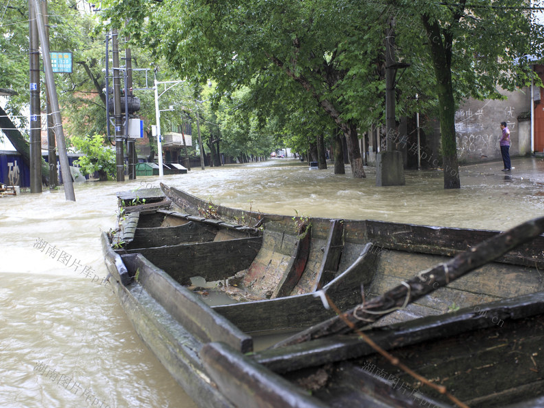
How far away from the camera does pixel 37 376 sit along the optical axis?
335 centimetres

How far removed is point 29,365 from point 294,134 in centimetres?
2222

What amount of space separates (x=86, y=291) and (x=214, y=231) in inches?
66.1

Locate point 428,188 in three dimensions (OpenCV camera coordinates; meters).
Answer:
(4.05, -0.39, 12.70)

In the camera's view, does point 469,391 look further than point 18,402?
No

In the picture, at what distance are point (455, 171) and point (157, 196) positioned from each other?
7.19 metres

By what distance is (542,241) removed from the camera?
9.99ft

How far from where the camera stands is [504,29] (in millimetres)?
10436

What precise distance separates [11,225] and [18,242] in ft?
8.90

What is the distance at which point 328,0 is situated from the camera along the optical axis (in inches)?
485

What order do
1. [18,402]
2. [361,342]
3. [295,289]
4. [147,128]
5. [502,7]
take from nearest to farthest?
[361,342] → [18,402] → [295,289] → [502,7] → [147,128]

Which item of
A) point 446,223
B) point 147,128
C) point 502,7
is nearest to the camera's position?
point 446,223

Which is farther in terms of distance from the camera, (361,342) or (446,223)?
(446,223)

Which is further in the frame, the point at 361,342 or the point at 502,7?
the point at 502,7

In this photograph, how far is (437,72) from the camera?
37.6 ft

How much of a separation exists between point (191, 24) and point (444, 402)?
38.3ft

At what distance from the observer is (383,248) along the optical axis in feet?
12.9

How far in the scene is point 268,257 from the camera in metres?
5.04

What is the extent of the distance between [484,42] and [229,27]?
6.18m

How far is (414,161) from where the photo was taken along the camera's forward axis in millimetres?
22541

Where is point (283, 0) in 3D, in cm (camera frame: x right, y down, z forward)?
(32, -575, 1390)

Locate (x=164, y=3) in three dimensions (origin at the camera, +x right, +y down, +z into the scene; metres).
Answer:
(-2.78, -5.20, 12.80)

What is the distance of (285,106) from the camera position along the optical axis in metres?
20.0
